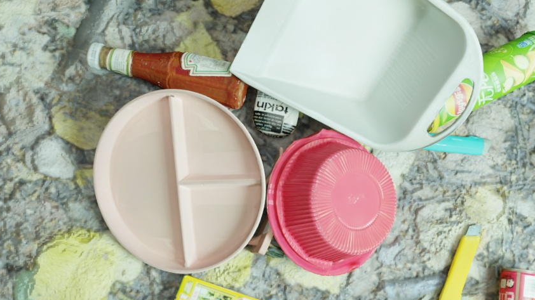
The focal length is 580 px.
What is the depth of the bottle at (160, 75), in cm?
77.2
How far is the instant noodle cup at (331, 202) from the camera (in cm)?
75.0
